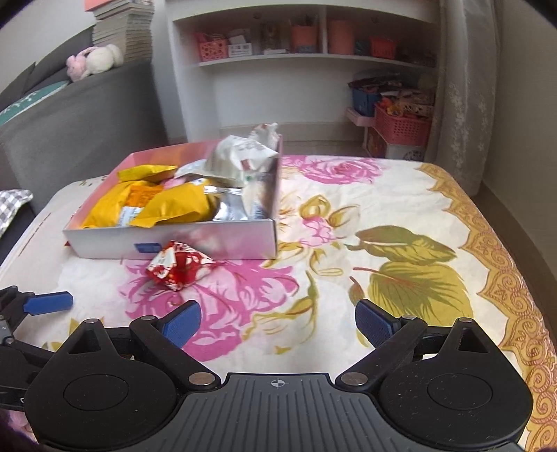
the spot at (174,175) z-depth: 309 millimeters
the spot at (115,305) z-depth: 206 millimeters
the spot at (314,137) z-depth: 1197 millimeters
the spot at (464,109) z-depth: 541 millimeters
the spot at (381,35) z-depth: 755 millimeters
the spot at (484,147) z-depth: 620 millimeters
